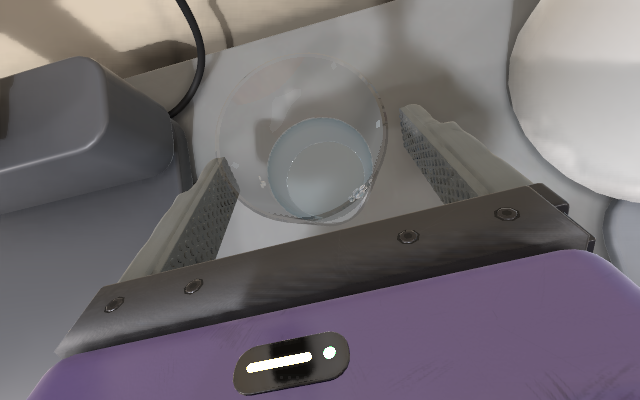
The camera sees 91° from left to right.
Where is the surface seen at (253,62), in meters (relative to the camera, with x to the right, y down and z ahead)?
(-0.055, -0.113, 0.261)

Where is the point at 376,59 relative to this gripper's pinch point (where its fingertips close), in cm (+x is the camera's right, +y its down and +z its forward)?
(4.7, -8.1, 6.2)

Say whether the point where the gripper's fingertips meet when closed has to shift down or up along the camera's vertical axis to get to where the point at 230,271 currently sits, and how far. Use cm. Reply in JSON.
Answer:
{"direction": "down", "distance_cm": 4.5}

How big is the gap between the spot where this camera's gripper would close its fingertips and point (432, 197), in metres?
0.096

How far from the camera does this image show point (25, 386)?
0.746ft

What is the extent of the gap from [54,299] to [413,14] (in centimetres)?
34.5

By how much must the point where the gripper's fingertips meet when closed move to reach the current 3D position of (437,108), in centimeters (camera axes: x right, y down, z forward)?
(8.9, -3.9, 5.0)

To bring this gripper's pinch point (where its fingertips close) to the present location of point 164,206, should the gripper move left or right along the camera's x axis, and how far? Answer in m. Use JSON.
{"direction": "left", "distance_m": 0.111}

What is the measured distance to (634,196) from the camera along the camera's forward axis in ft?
0.619

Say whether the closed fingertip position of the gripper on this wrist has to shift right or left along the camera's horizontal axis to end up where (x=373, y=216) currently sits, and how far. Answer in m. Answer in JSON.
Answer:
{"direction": "right", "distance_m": 0.042}

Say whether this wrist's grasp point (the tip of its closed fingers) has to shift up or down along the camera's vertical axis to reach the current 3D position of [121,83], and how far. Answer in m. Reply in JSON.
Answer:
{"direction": "up", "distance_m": 0.043}

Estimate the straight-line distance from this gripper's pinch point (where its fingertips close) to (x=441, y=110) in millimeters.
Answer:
111

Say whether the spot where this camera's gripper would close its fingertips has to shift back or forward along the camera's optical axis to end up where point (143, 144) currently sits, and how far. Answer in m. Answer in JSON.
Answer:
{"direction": "forward", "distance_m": 0.020}

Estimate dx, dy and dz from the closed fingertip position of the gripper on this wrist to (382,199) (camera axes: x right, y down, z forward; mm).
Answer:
(48, 28, 46)

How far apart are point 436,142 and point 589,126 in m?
0.101

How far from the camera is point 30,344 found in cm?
23.2

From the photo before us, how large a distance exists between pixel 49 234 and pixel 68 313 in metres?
0.062

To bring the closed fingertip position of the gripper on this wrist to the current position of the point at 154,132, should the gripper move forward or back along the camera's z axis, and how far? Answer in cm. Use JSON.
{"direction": "forward", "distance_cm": 3.1}

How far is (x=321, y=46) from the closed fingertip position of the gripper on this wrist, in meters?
0.118

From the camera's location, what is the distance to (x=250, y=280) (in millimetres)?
71
